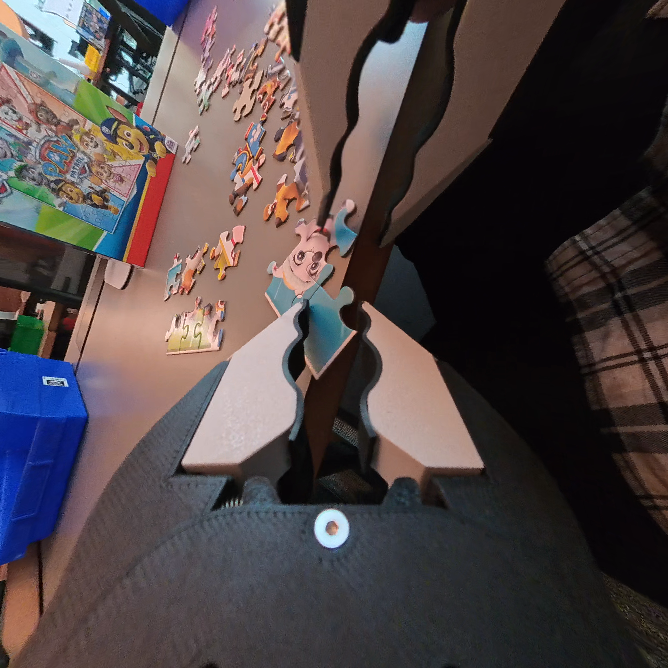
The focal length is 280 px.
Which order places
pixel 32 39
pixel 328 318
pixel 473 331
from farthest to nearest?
pixel 32 39 → pixel 473 331 → pixel 328 318

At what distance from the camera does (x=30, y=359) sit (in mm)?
520

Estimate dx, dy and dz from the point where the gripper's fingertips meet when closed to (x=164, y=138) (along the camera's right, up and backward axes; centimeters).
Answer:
(-22.6, 24.4, -22.1)

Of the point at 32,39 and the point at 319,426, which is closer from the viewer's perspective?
the point at 319,426

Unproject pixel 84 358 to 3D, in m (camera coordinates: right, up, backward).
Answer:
(-0.457, -0.044, -0.513)

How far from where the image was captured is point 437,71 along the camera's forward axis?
0.489 ft

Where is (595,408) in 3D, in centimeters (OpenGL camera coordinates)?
(15.1, -4.3, -16.2)

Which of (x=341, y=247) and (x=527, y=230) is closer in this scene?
(x=341, y=247)

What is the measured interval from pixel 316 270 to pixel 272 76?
0.676 ft

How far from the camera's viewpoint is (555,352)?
187mm

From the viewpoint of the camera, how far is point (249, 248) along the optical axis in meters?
0.212

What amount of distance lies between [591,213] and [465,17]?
0.170 metres

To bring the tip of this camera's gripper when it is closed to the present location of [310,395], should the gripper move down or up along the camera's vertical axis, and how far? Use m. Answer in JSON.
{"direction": "down", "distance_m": 0.048}

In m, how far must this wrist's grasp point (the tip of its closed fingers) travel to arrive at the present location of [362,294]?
0.017

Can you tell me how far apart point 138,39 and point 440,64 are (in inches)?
174.00

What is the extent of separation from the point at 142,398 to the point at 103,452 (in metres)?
0.115

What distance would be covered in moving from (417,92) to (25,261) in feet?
5.425

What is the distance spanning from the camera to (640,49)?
0.586ft

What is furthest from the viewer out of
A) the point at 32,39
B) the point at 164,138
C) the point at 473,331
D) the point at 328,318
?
the point at 32,39

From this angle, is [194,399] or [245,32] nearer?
[194,399]

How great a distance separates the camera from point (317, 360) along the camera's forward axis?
0.146m

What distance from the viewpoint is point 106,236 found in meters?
0.344

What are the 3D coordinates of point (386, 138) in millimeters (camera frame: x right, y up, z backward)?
(27, 101, -144)

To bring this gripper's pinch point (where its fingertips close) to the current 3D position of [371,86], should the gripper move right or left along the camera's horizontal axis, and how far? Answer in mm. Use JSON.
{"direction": "right", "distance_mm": 21}

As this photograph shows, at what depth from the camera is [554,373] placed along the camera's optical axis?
0.608 ft

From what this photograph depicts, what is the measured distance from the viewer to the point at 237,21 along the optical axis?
1.075 ft

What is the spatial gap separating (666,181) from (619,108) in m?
0.074
